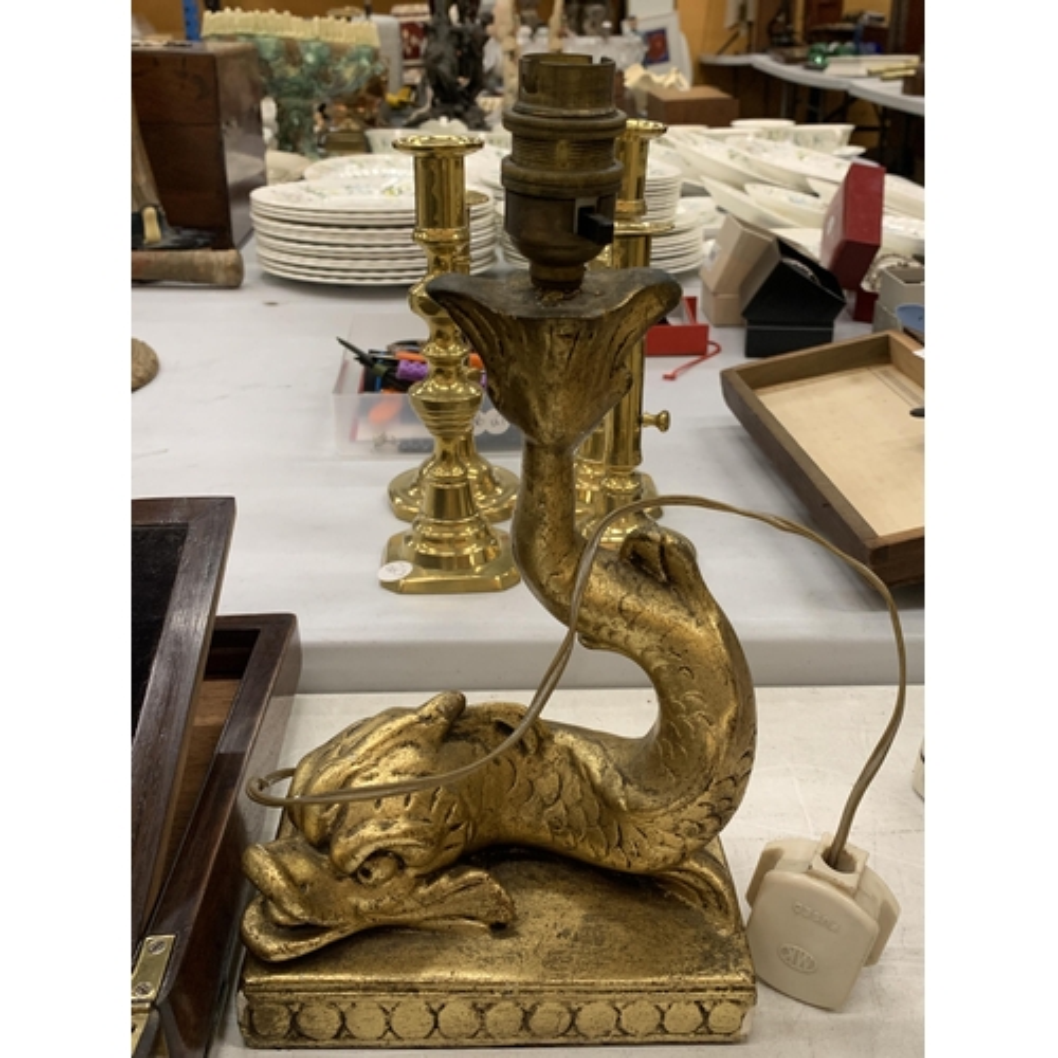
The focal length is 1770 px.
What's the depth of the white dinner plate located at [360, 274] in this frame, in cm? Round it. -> 196 centimetres
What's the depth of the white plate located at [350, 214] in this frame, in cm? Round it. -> 191 centimetres
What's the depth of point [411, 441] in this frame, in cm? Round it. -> 154 centimetres
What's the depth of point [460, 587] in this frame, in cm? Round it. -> 130 centimetres
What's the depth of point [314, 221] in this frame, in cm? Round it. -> 194 centimetres
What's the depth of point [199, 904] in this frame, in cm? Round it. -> 96 centimetres
